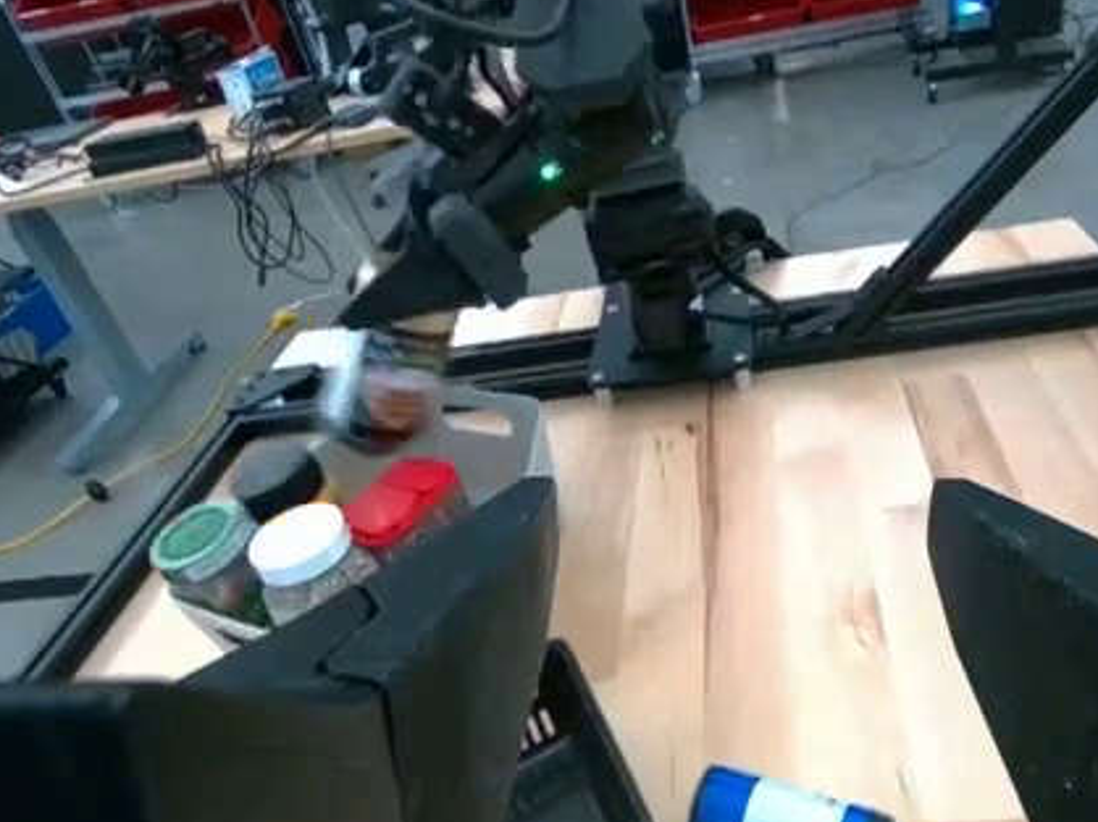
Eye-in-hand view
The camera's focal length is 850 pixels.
> Nudging the white lid at pixel (300, 547) so it sits nearer the image's vertical centre line means moving it which way, right or left?
Right.
> After flipping this image so left swaps with right, is the white lid at pixel (300, 547) on the right or left?
Right.
